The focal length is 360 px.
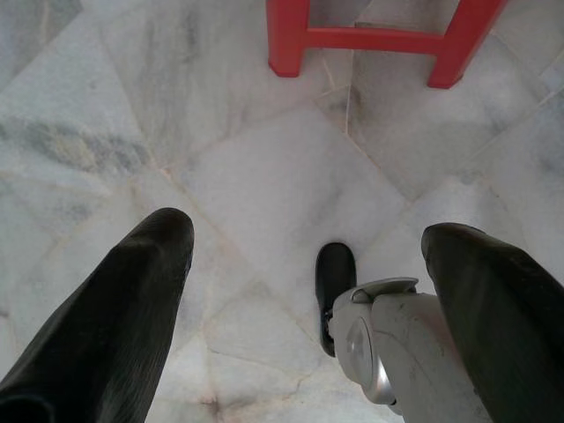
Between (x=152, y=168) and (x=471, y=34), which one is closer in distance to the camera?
(x=471, y=34)

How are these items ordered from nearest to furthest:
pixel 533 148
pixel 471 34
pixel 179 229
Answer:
1. pixel 179 229
2. pixel 471 34
3. pixel 533 148

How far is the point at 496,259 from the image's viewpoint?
0.074m

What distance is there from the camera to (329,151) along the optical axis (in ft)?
2.096

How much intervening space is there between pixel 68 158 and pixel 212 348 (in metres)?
0.450

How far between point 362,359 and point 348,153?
0.420 meters

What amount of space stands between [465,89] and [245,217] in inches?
17.74

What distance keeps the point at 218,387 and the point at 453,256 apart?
0.654m

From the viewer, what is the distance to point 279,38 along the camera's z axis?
1.737 feet

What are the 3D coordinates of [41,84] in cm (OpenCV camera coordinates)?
(-46.8, -24.7, 69.1)

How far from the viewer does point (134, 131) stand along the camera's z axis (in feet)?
2.195

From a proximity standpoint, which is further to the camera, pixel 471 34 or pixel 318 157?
pixel 318 157

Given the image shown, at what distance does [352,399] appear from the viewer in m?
0.622

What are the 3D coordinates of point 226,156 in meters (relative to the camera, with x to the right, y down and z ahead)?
(-0.103, -0.100, 0.652)

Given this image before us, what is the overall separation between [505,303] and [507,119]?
68.1 centimetres

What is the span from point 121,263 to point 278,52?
22.16 inches

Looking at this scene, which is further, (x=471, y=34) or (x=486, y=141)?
(x=486, y=141)

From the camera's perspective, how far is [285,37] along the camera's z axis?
20.64 inches

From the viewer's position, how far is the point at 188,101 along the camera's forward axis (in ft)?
2.170

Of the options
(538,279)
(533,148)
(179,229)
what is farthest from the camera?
(533,148)

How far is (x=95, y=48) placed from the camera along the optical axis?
683 mm

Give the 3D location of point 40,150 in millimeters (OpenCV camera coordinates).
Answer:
(-468, -119, 687)

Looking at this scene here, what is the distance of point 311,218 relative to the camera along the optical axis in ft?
2.091
